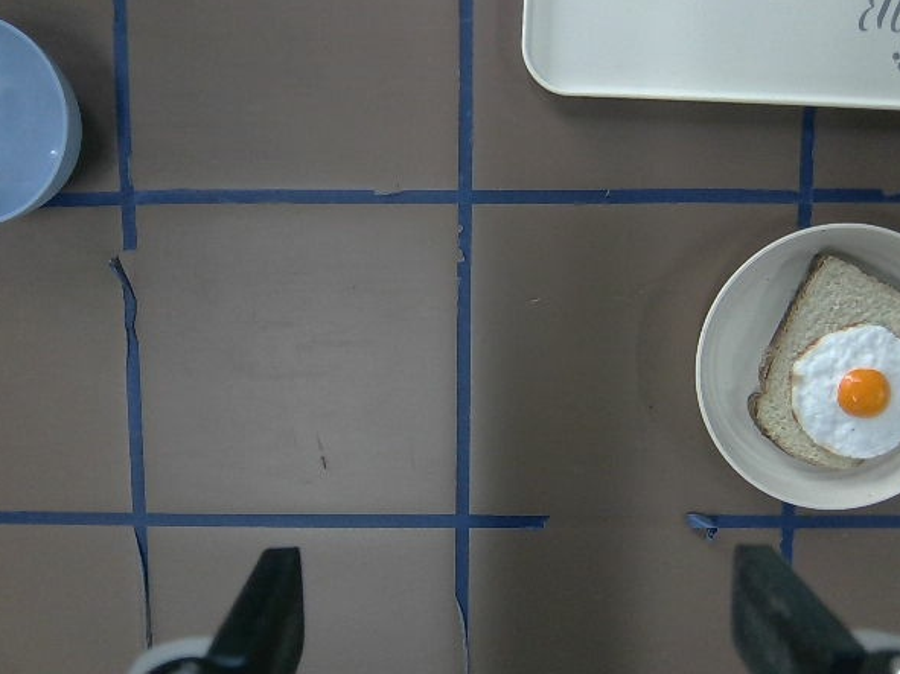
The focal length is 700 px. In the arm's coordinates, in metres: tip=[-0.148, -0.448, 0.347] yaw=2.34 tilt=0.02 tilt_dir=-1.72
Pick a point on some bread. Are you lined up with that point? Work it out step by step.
Bread: at (836, 297)
Where the gripper would land: (480, 347)
Error right in the picture: about 0.246 m
Error up in the picture: about 0.037 m
Picture right, in the arm's axes = (cos(yaw), sin(yaw)) = (cos(2.34), sin(2.34)) = (-0.696, 0.718)
Picture up, in the arm's axes = (-sin(yaw), cos(yaw)) = (-0.718, -0.696)
Move = error right * picture right + error up * picture up = 0.246 * (-0.696, 0.718) + 0.037 * (-0.718, -0.696) = (-0.198, 0.151) m
New position = tip + move = (-0.148, -0.448) + (-0.198, 0.151) = (-0.346, -0.297) m
Length of the move = sqrt((-0.198)^2 + 0.151^2) = 0.249 m
Lined up (within 0.02 m)? 0.249 >= 0.02, so no
